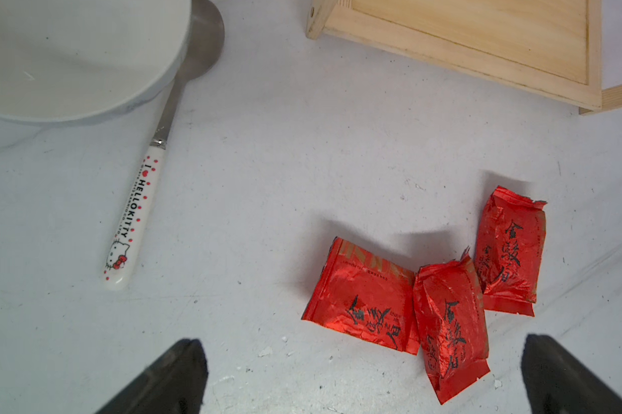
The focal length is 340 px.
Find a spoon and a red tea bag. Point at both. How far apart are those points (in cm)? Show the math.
Spoon: pixel (204, 47), depth ≈ 22.1 cm
Red tea bag: pixel (450, 311), depth ≈ 24.6 cm
Gap in the image plane ≈ 24.0 cm
Depth gap = 24.6 − 22.1 = 2.5 cm
Straight-line distance = √(gap in the image plane² + depth gap²) = √(24.0² + 2.5²) = 24.1 cm
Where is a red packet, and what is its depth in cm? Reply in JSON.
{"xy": [359, 303], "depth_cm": 23.4}
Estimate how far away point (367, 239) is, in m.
0.264
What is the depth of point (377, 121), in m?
0.277
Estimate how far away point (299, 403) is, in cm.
23.6
